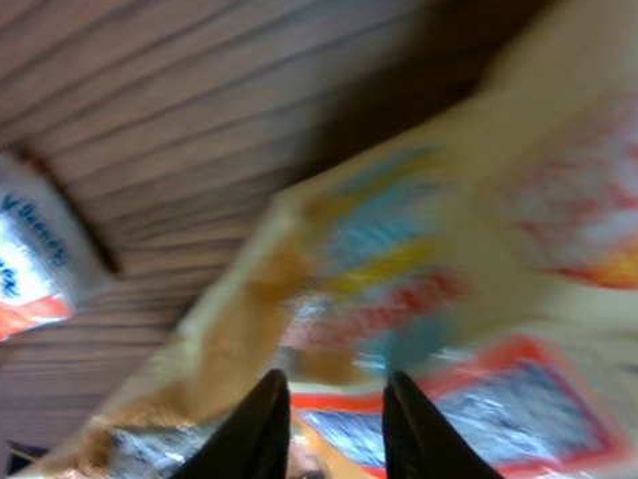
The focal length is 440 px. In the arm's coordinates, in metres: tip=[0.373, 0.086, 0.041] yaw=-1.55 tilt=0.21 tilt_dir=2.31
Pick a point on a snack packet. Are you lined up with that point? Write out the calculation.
Snack packet: pixel (6, 269)
Where the gripper would land: (343, 343)
Gap right in the image ≈ -0.103 m
Gap up in the image ≈ 0.002 m
Image right, in the arm's axes = (cos(yaw), sin(yaw)) = (cos(-1.55), sin(-1.55)) = (0.021, -1.000)
Image up, in the arm's axes = (-sin(yaw), cos(yaw)) = (1.000, 0.021)
Move = gap right × image right + gap up × image up = -0.103 × (0.021, -1.000) + 0.002 × (1.000, 0.021) = (0.000, 0.103) m
Goal = tip + move = (0.373, 0.086) + (0.000, 0.103) = (0.373, 0.189) m
Distance to move = √(0.000² + 0.103²) = 0.103 m
Lined up (within 0.02 m)? 0.103 ≥ 0.02, so no
